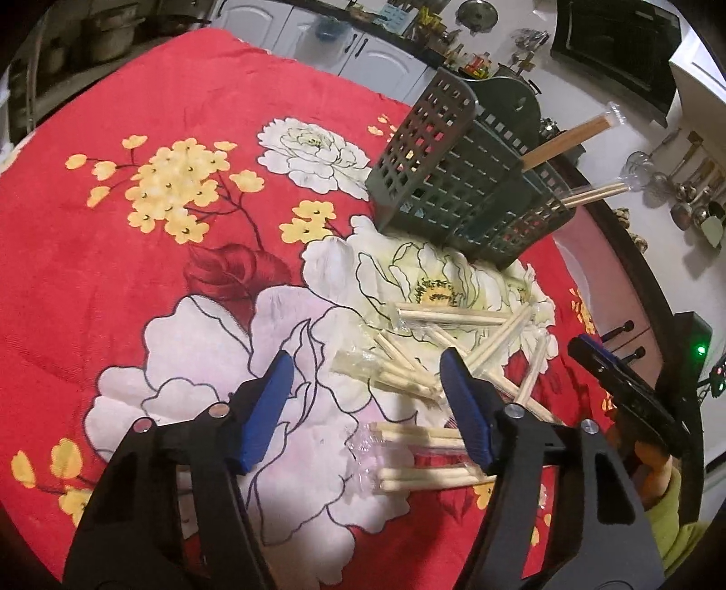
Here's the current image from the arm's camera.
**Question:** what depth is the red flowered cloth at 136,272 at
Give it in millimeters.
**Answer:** 98mm

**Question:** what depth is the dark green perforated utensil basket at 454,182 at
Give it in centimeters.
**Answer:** 17.7cm

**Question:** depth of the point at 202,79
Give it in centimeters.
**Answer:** 20.2cm

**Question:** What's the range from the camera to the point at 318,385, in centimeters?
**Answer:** 11.6cm

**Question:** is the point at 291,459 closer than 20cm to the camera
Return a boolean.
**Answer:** true

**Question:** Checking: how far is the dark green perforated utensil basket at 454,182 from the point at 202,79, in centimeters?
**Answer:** 28.6cm

